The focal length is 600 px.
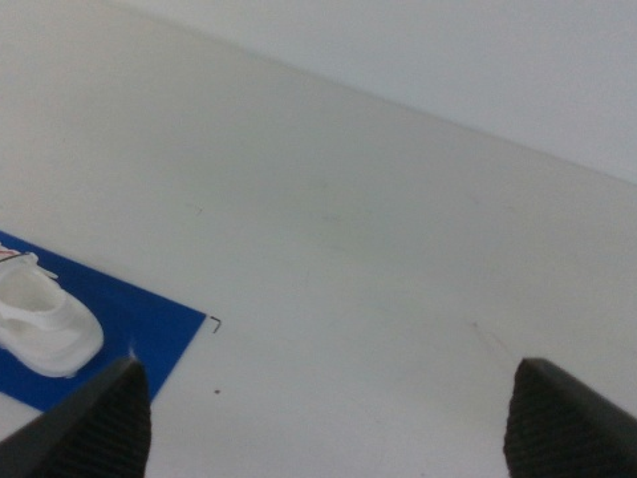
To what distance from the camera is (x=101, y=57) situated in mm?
581

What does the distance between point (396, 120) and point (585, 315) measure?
9.76 inches

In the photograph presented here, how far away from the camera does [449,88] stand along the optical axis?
22.26 inches

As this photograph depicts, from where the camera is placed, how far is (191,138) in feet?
1.72

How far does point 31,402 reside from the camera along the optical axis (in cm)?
35.7

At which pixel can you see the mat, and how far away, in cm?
[141, 325], 40.2 cm

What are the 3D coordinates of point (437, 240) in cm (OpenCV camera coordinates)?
(9.5, 0.2, 48.6)

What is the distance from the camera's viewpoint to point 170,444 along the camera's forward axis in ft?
1.16

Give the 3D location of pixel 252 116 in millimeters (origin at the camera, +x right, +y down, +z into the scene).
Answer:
(-61, -114, 554)

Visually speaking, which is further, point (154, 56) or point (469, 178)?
point (154, 56)

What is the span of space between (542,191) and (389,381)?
249mm

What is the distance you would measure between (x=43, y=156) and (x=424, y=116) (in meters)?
0.35

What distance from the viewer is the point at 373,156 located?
1.791 feet

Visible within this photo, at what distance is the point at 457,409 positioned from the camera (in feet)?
1.28

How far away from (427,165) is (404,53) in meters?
0.11

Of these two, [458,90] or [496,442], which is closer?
[496,442]

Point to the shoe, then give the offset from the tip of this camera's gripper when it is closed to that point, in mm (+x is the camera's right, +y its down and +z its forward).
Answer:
[8, 306], offset (-183, 8, 227)

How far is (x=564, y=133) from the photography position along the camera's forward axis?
1.830 feet

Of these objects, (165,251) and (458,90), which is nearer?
(165,251)
